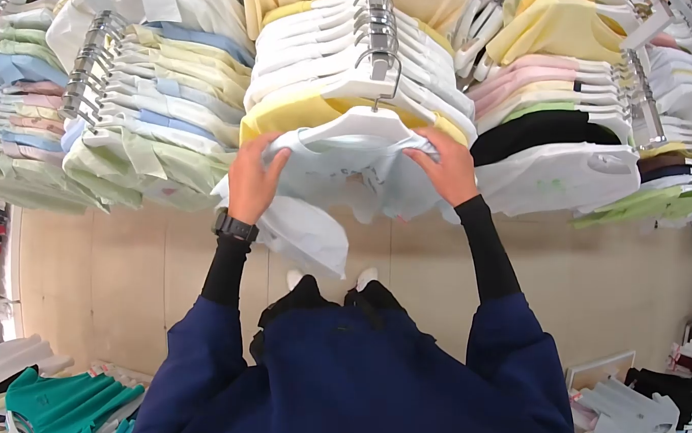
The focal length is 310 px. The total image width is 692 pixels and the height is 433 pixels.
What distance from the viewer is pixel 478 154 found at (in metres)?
0.663

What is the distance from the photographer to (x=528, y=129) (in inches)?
22.01

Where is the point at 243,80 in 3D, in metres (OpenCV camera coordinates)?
(-0.233, -0.318, 0.647)

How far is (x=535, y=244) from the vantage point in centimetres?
164.3

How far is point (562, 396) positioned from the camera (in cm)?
25.3

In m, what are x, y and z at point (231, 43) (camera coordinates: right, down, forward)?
(-0.240, -0.374, 0.565)

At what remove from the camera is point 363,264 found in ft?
4.913

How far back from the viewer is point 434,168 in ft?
1.413

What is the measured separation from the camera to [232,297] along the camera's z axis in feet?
1.326

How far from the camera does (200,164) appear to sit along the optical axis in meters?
0.502

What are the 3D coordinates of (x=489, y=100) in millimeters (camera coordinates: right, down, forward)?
(330, -264, 626)

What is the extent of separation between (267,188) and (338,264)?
0.223 metres

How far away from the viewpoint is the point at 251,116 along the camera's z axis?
1.652 ft

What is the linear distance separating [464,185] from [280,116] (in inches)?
12.28
